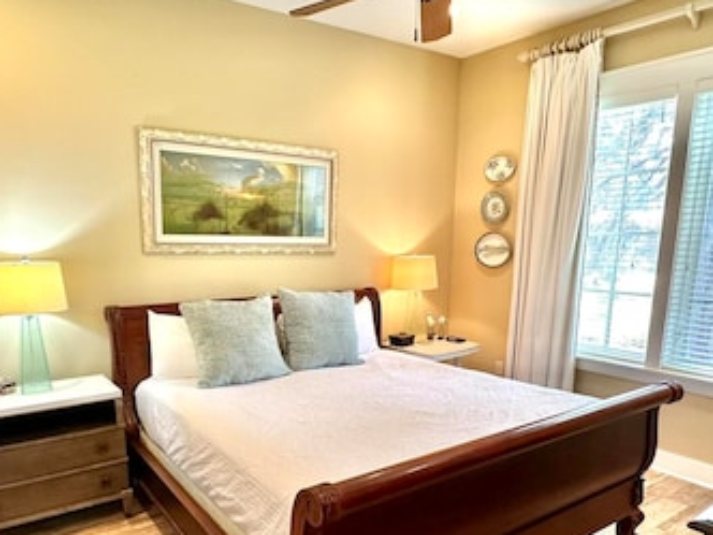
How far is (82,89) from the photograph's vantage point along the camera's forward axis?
297 cm

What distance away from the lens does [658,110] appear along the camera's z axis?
3.66m

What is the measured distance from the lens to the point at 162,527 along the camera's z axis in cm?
259

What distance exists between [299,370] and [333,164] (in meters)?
1.53

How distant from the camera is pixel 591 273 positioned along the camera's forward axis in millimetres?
3924

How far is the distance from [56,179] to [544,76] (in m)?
3.13

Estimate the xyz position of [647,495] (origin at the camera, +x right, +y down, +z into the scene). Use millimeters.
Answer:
(1672, 1343, 3145)

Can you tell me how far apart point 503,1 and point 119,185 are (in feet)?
8.18

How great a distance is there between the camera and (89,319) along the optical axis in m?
2.97

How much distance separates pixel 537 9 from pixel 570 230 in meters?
1.36

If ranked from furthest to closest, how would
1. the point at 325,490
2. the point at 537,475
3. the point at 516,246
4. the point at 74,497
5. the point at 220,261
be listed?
the point at 516,246 → the point at 220,261 → the point at 74,497 → the point at 537,475 → the point at 325,490

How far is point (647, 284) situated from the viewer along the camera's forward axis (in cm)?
365

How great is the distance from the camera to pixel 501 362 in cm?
436

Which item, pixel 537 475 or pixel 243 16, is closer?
pixel 537 475

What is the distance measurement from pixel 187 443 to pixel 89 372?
3.59 feet

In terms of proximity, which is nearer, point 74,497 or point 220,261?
point 74,497

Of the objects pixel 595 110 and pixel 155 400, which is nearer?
pixel 155 400

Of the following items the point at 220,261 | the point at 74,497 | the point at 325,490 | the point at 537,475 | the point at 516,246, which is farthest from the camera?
the point at 516,246

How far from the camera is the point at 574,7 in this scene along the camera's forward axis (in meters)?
3.77

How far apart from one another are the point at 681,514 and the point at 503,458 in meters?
1.83

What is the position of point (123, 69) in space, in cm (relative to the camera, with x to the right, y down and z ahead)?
(-129, -104, 310)

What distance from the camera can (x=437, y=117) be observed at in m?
4.57

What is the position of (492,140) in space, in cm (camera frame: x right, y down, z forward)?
(100, -90, 445)
